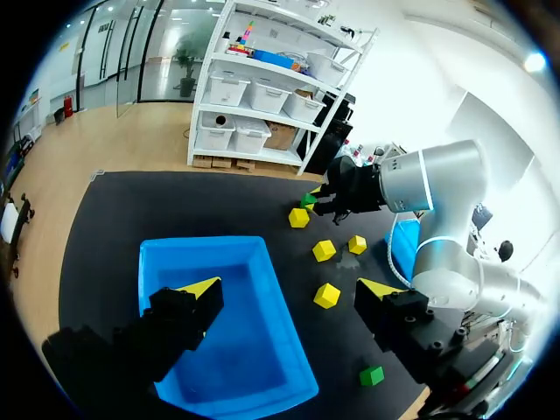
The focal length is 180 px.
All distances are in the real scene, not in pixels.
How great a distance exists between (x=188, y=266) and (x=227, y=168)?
4.716 ft

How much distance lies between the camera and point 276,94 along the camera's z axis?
1.18 meters

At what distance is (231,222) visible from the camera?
13.22 inches

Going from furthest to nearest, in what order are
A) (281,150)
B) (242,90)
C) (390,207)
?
(281,150) → (242,90) → (390,207)

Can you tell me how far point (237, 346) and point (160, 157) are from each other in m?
1.67

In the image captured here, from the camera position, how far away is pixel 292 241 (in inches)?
14.35

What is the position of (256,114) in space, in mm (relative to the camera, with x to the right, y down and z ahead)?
(-239, -751, 1235)

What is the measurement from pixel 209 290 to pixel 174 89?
10.412ft

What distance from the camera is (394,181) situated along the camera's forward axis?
9.80 inches

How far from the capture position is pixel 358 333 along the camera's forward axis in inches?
10.74

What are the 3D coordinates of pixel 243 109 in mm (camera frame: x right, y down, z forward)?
(-328, -762, 1171)

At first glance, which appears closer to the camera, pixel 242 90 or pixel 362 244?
pixel 362 244

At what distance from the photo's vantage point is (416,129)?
2.51 m

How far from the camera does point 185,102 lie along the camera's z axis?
2178 mm

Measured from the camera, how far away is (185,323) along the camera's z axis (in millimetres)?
64

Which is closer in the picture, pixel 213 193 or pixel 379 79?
pixel 213 193

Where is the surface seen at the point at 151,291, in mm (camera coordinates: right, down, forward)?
(-178, 102, 175)

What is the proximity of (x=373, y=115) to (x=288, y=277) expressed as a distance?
8.997 ft

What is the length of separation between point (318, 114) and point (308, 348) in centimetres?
178.4

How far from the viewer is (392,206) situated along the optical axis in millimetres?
268

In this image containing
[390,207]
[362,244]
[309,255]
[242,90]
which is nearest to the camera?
[390,207]

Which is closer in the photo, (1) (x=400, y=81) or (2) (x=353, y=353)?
(2) (x=353, y=353)

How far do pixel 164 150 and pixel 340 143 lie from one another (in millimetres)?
1756
